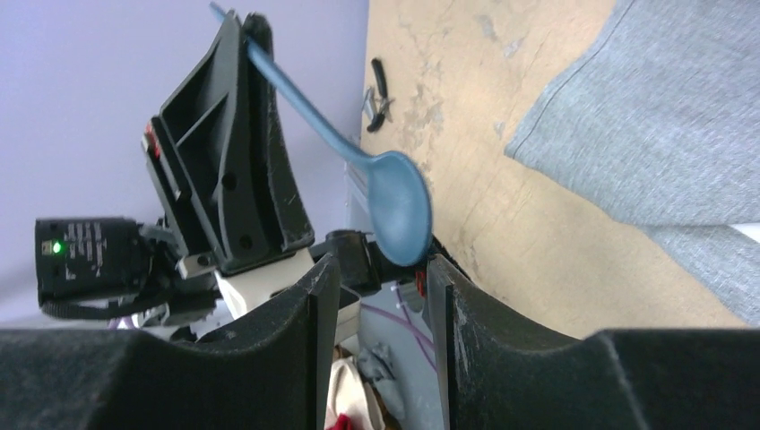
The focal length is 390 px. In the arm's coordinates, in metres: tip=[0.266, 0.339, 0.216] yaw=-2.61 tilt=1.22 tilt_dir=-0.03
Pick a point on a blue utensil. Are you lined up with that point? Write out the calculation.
Blue utensil: pixel (400, 208)
Going straight down, the gripper lands at: (399, 257)
Gap right in the image ≈ -0.001 m
Gap up in the image ≈ 0.019 m
Image right, in the arm's axes = (cos(yaw), sin(yaw)) = (cos(-2.61), sin(-2.61)) = (-0.862, -0.507)
Image up, in the arm's axes = (-sin(yaw), cos(yaw)) = (0.507, -0.862)
Move = gap right × image right + gap up × image up = -0.001 × (-0.862, -0.507) + 0.019 × (0.507, -0.862) = (0.010, -0.016) m
Goal = tip + move = (0.266, 0.339) + (0.010, -0.016) = (0.276, 0.323) m
Distance to move = √(0.010² + (-0.016)²) = 0.019 m
Lined up (within 0.02 m)? 0.019 < 0.02, so yes
